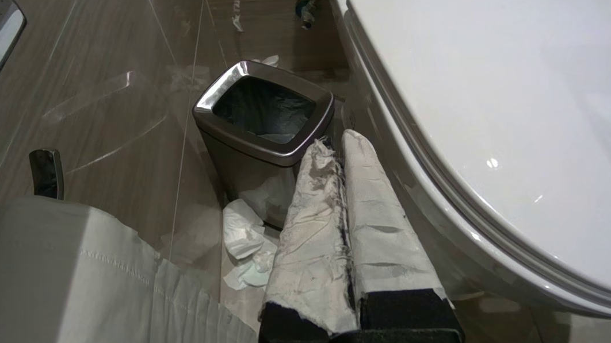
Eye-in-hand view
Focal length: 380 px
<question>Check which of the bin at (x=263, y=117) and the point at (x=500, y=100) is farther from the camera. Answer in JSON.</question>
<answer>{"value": "bin at (x=263, y=117)"}</answer>
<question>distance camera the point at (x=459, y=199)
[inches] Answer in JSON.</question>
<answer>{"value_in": 14.8}</answer>
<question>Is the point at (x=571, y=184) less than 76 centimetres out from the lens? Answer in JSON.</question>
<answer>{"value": true}</answer>
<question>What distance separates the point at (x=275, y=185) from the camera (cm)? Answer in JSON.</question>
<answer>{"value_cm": 65.8}</answer>
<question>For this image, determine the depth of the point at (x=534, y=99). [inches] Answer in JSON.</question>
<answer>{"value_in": 16.6}</answer>
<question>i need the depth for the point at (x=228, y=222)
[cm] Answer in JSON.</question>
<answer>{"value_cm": 82.6}</answer>
